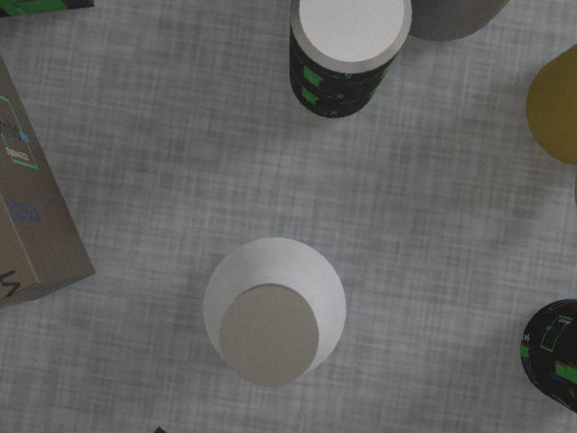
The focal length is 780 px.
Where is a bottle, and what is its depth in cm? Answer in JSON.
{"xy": [274, 314], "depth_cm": 23.3}
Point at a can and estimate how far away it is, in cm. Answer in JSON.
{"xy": [343, 50], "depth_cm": 33.3}
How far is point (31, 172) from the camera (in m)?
0.421
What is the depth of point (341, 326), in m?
0.321
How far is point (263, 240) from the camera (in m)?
0.324
